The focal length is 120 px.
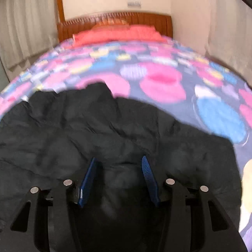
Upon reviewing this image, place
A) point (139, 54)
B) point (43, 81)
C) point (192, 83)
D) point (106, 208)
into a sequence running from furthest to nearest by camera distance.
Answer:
point (139, 54) → point (43, 81) → point (192, 83) → point (106, 208)

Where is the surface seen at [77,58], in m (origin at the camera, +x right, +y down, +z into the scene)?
(-0.252, -0.362, 0.523)

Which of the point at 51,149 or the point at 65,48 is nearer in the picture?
the point at 51,149

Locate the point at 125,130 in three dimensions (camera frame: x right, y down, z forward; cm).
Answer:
(0.0, 0.6, 15.9)

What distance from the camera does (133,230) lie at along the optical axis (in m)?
0.077

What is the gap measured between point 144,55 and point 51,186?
57.4 centimetres

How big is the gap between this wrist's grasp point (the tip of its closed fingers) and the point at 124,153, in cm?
1.2

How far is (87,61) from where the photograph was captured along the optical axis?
17.81 inches

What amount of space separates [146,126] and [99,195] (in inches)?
4.20

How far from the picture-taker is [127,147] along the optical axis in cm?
13.9

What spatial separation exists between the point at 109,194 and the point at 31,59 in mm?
2139

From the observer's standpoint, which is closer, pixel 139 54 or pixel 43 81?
pixel 43 81

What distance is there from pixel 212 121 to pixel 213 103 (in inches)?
2.91

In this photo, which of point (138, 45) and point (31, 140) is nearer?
point (31, 140)

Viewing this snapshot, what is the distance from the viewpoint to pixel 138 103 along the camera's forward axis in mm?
194

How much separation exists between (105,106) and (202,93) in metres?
0.255

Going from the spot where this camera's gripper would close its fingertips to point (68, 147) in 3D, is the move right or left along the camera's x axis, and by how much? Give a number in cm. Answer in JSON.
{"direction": "left", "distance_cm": 6.8}

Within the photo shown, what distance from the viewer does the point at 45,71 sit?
459 millimetres

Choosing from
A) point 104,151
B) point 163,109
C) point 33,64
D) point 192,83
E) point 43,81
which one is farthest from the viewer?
point 33,64

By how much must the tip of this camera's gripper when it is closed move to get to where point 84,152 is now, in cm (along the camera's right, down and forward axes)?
(-4.5, -0.8, 1.0)

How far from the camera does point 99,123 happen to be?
17.0 centimetres

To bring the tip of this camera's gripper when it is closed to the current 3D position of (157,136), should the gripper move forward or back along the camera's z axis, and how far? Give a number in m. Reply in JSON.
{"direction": "forward", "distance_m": 0.025}

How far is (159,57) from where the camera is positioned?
455 millimetres

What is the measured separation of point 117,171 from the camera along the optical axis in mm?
122

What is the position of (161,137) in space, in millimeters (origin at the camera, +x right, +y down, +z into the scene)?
(47, 15, 151)

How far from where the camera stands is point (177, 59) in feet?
1.498
